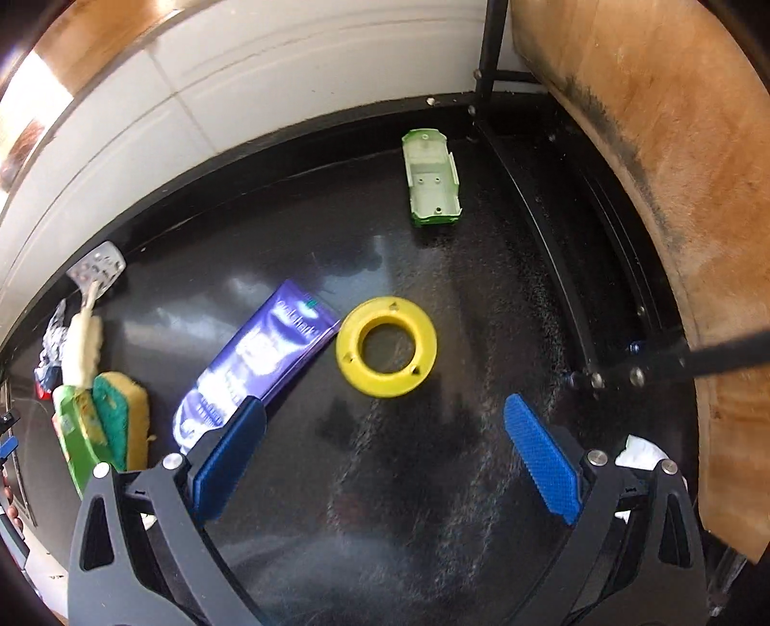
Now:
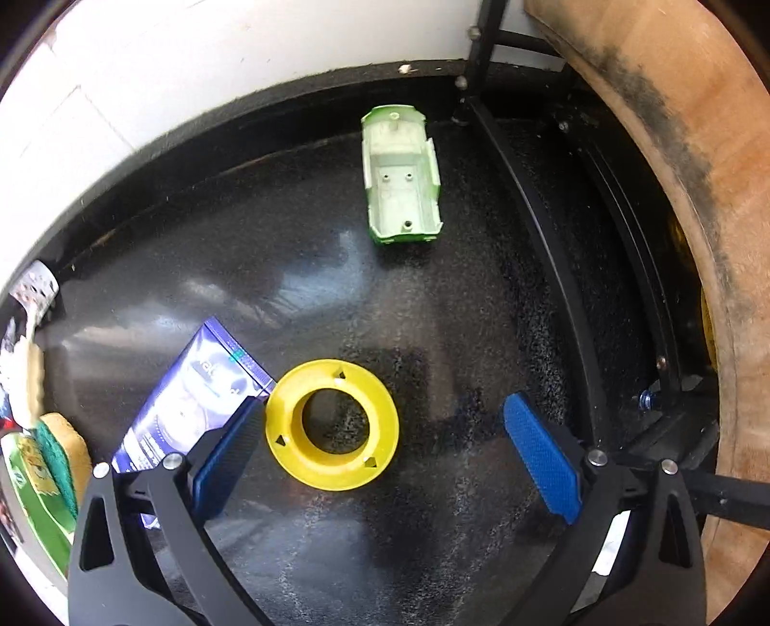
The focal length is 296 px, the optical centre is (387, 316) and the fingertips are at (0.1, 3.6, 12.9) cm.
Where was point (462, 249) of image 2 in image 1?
[477, 230]
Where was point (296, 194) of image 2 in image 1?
[354, 193]
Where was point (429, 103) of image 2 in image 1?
[449, 126]
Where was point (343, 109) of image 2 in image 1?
[386, 131]
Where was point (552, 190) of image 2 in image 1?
[545, 187]
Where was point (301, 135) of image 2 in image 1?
[355, 150]
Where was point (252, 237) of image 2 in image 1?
[318, 225]
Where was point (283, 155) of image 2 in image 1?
[341, 164]
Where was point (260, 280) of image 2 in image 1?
[323, 256]
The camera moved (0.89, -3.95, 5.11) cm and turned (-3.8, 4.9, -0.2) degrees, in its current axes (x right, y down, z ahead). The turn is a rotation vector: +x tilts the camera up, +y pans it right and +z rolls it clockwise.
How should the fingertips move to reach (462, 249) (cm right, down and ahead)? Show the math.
Match in image 1: (477, 230)
Lens distortion: too large to triangulate
Depth ~ 14.3 cm
Right of the camera ~ 3.8 cm
Down from the camera ~ -3.4 cm
Offset = (right, down, depth) - fingertips = (3.8, -3.4, 14.3) - (0.1, 3.6, 12.9) = (3.7, -7.0, 1.4) cm
Would closing now pinch that exact spot? no
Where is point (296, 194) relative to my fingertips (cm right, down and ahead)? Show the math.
Match in image 1: (354, 193)
Lens distortion: too large to triangulate
Depth ~ 14.9 cm
Right of the camera ~ -5.0 cm
Down from the camera ~ -6.8 cm
Offset = (right, down, depth) - fingertips = (-5.0, -6.8, 14.9) - (0.1, 3.6, 12.9) = (-5.1, -10.4, 2.0) cm
Would closing now pinch that exact spot? no
